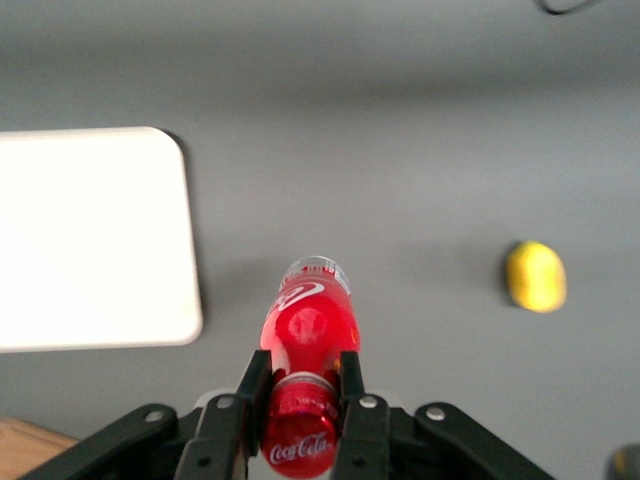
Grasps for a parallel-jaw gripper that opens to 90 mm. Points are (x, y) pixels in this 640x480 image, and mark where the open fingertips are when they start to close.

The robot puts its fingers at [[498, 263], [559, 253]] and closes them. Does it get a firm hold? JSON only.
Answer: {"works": true}

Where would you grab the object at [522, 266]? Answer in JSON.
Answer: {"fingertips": [[516, 305], [544, 240]]}

